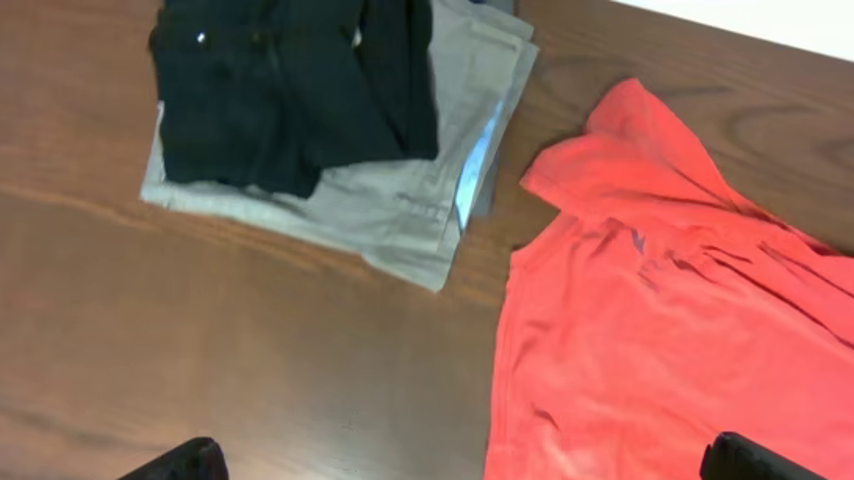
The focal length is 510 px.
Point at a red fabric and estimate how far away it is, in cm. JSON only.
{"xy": [692, 327], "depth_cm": 48.5}
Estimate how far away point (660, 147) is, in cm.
50.8
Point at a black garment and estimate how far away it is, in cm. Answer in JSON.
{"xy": [293, 103], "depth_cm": 39.3}
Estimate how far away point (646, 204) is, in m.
0.495
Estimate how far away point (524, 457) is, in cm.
46.2
